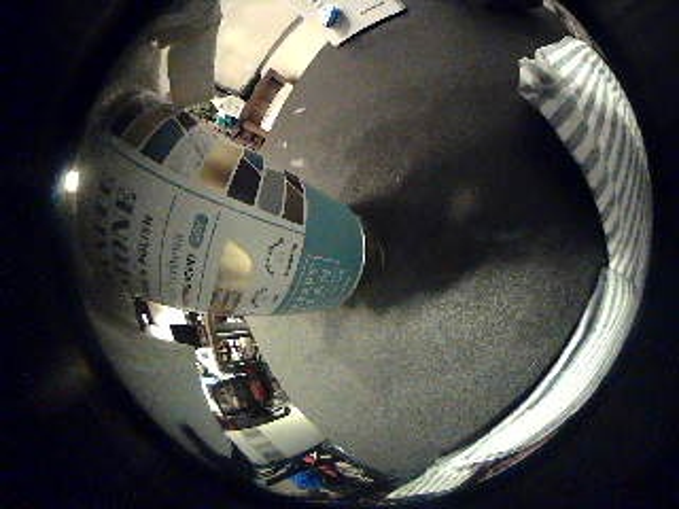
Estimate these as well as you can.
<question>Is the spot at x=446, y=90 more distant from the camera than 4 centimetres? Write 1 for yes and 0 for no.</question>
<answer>1</answer>
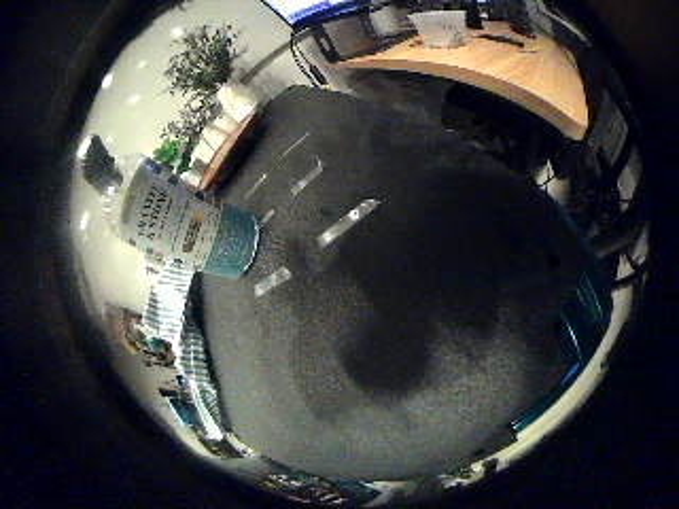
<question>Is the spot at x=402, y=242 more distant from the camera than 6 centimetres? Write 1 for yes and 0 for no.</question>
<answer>1</answer>
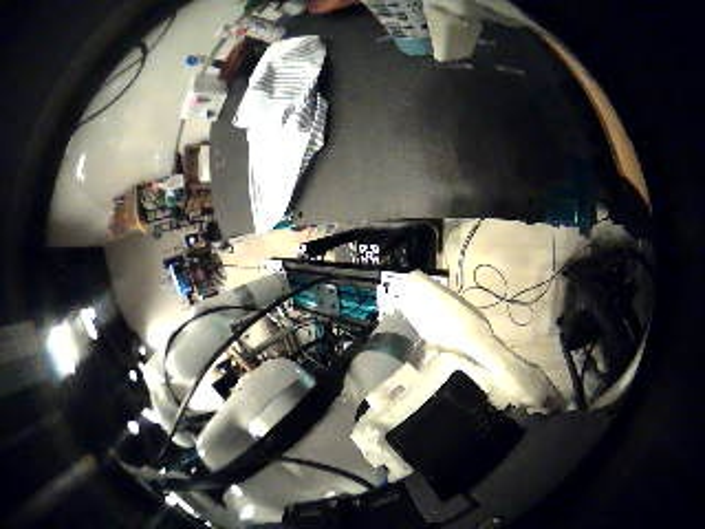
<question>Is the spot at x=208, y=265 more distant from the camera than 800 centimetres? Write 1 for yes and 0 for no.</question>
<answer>0</answer>
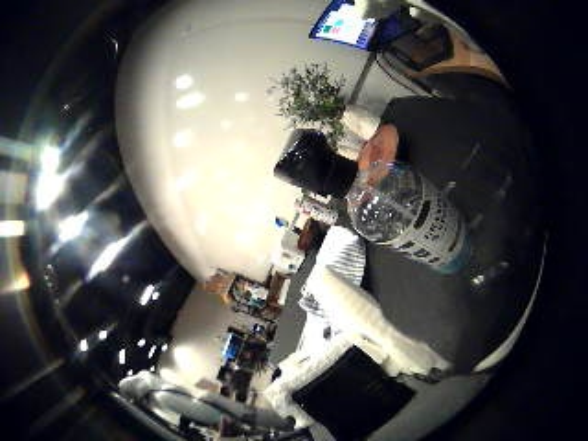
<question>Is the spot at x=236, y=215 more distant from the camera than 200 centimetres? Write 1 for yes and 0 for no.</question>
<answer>0</answer>
